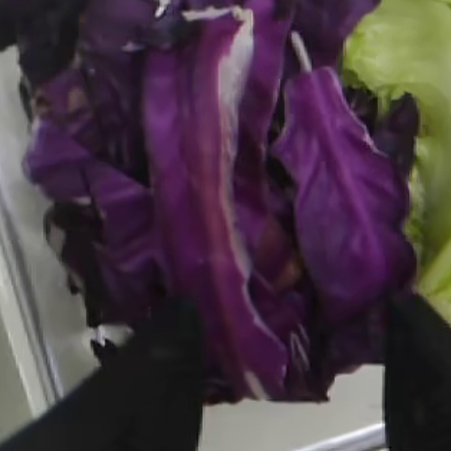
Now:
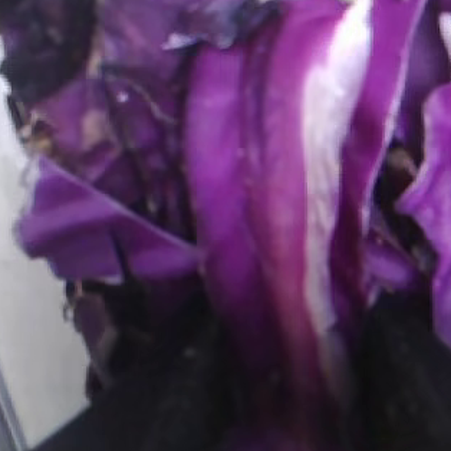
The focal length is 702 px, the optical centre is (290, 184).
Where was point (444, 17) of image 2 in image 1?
[293, 33]
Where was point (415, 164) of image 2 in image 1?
[280, 125]
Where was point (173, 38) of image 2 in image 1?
[129, 43]
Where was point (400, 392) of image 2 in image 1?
on the gripper
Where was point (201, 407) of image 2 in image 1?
on the gripper
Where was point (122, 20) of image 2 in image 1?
[95, 33]
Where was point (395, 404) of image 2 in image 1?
on the gripper
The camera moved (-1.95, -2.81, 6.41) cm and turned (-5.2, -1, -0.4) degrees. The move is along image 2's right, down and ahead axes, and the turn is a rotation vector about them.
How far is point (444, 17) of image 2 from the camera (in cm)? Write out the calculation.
Match in image 1: (293, 33)
Lens distortion: small
Corrected for the turn = (293, 33) rotated by (5.2, 1, 0.4) degrees = (307, -35)
Disparity in x = 307 - 444 = -137 px
Pixels from centre = 307 - 290 = 17 px
Depth = (focal length * move right - pixels from centre * move ahead) / disparity = (702 * (-1.95) - 17 * 6.41) / (-137) = (-1368.9 - 108.97) / (-137) = -1477.87 / (-137) = 10.8 cm
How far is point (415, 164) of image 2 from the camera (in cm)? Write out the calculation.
Match in image 1: (280, 125)
Lens distortion: small
Corrected for the turn = (280, 125) rotated by (5.2, 1, 0.4) degrees = (293, 60)
Disparity in x = 293 - 415 = -122 px
Pixels from centre = 293 - 290 = 3 px
Depth = (focal length * move right - pixels from centre * move ahead) / disparity = (702 * (-1.95) - 3 * 6.41) / (-122) = (-1368.9 - 19.23) / (-122) = -1388.13 / (-122) = 11.4 cm
